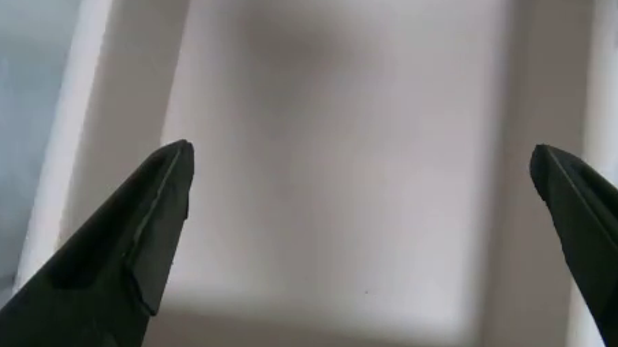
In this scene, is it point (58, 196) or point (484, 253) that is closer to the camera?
point (58, 196)

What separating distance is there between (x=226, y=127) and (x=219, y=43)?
79 millimetres

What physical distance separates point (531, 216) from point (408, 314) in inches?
5.89

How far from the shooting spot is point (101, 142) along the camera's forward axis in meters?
0.309

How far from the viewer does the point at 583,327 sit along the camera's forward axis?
27.7 centimetres

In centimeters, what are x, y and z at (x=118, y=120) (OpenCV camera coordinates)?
(-13.6, -3.8, 32.7)

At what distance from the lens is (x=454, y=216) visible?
1.397 ft

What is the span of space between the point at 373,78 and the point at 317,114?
0.207ft

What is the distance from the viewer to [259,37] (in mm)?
417

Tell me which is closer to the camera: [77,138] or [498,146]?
[77,138]

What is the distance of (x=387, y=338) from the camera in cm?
41.7

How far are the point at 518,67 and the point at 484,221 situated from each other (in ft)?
0.481

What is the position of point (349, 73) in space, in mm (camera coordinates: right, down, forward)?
(38, -96, 422)

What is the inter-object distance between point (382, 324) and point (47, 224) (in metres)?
0.288

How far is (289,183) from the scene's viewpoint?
43.5 cm

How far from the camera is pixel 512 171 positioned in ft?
1.271

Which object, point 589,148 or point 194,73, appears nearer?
point 589,148

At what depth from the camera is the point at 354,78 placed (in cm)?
42.4

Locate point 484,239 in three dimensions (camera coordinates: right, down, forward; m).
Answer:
(0.167, 0.063, 0.418)

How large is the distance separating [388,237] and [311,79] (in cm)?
16.8

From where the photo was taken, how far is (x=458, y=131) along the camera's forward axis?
42.7 centimetres
